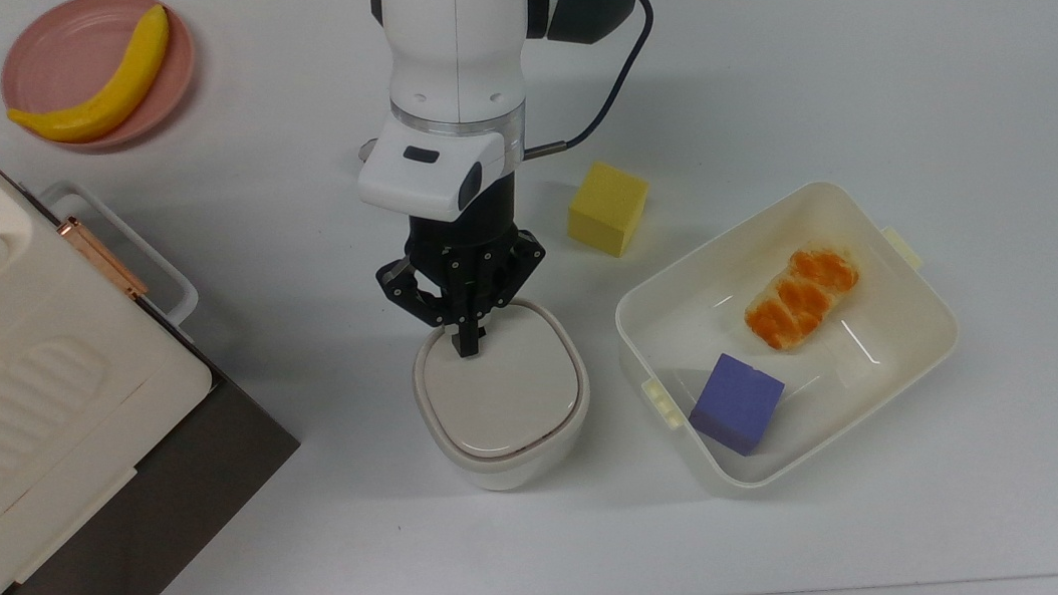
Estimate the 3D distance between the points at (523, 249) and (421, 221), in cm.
10.0
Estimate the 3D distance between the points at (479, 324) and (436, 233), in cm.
12.0
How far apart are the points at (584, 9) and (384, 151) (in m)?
0.167
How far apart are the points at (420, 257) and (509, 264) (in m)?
0.083
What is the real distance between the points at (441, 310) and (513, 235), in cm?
8.0
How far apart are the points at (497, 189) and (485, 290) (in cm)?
10.3
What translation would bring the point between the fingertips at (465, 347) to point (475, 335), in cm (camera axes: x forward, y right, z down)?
-1.8, 1.0, -1.2
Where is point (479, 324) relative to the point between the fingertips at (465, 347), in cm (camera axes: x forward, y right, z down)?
-1.7, 1.3, -2.0
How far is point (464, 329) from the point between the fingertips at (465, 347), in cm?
3.3
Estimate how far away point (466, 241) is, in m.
0.609
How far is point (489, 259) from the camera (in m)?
0.651
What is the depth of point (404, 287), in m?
0.641
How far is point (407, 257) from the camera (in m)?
0.642
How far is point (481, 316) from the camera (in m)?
0.690
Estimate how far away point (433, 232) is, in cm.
60.8
